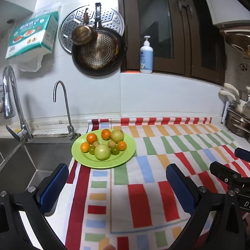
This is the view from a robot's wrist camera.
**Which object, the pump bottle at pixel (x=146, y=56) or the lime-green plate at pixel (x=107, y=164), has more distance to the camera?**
the pump bottle

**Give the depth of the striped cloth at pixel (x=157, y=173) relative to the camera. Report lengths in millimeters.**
305 millimeters

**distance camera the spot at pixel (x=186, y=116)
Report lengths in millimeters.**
594 millimeters

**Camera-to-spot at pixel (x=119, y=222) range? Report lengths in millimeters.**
179 millimeters

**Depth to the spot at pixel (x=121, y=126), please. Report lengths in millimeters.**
564 millimeters

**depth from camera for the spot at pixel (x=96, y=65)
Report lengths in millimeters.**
420 millimeters

